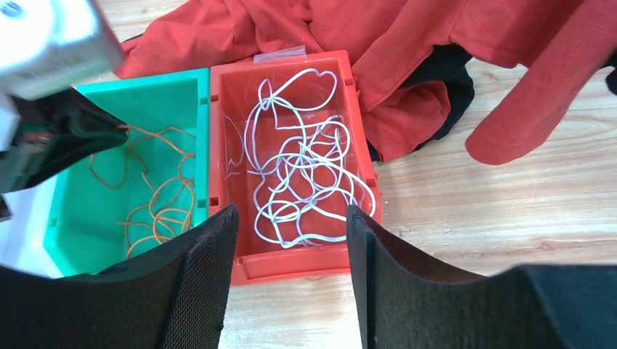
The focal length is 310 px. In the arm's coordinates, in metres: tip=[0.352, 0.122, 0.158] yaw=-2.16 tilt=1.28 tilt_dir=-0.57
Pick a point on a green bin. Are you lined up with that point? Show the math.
Green bin: at (157, 102)
Going straight down, the gripper lands at: (309, 250)
Gap right in the image ≈ -0.139 m
Gap up in the image ≈ 0.134 m
Image right, in the arm's axes = (cos(yaw), sin(yaw)) = (cos(-2.16), sin(-2.16)) = (-0.556, -0.831)
Image up, in the arm's axes = (-sin(yaw), cos(yaw)) = (0.831, -0.556)
Move = gap right * image right + gap up * image up = -0.139 * (-0.556, -0.831) + 0.134 * (0.831, -0.556) = (0.189, 0.041) m
Goal = tip + move = (0.352, 0.122) + (0.189, 0.041) = (0.541, 0.163) m
Length of the move = sqrt(0.189^2 + 0.041^2) = 0.193 m
Lined up (within 0.02 m)? 0.193 >= 0.02, so no
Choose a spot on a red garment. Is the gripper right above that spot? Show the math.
Red garment: at (416, 25)
Going straight down, the gripper lands at: (309, 250)
Gap right in the image ≈ 0.071 m
Gap up in the image ≈ 0.106 m
Image right, in the arm's axes = (cos(yaw), sin(yaw)) = (cos(-2.16), sin(-2.16)) = (-0.556, -0.831)
Image up, in the arm's axes = (-sin(yaw), cos(yaw)) = (0.831, -0.556)
Move = gap right * image right + gap up * image up = 0.071 * (-0.556, -0.831) + 0.106 * (0.831, -0.556) = (0.049, -0.118) m
Goal = tip + move = (0.352, 0.122) + (0.049, -0.118) = (0.401, 0.004) m
Length of the move = sqrt(0.049^2 + (-0.118)^2) = 0.128 m
Lined up (within 0.02 m)? 0.128 >= 0.02, so no
